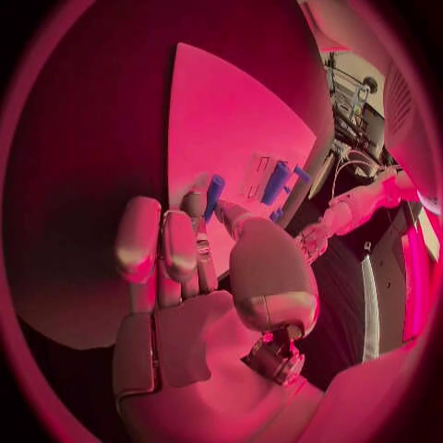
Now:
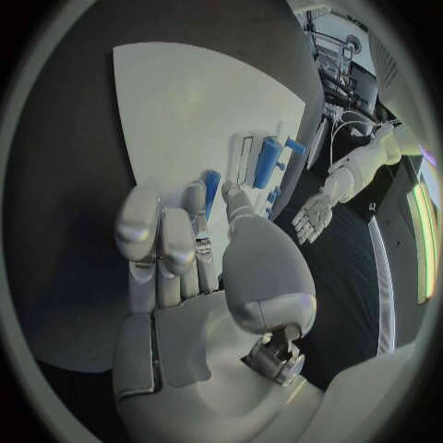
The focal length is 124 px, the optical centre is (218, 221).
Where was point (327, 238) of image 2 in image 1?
[319, 268]
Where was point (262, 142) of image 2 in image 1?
[275, 164]
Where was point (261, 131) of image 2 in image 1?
[275, 155]
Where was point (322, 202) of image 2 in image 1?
[320, 231]
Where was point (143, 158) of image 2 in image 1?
[181, 150]
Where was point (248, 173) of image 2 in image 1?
[259, 188]
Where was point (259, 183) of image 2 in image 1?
[267, 200]
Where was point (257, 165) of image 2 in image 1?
[268, 184]
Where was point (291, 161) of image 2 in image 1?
[295, 188]
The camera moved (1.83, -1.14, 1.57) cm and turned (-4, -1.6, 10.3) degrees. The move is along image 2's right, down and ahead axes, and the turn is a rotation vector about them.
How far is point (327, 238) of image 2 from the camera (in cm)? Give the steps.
In image 1: (319, 268)
Lens distortion: too large to triangulate
Depth by eye ≈ 112.4 cm
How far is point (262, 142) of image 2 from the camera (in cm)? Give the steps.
In image 1: (275, 164)
Lens distortion: too large to triangulate
Depth by eye ≈ 14.4 cm
